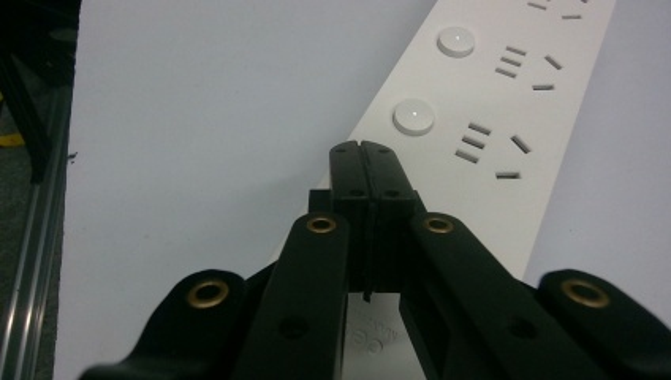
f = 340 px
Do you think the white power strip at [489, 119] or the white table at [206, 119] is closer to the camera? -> The white power strip.
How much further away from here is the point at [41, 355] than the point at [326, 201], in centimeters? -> Approx. 61.9cm.
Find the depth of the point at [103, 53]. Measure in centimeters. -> Approx. 18.9cm.
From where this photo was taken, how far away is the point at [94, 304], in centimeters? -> Approx. 13.1cm.
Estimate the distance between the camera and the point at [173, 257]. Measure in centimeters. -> Approx. 13.8cm.
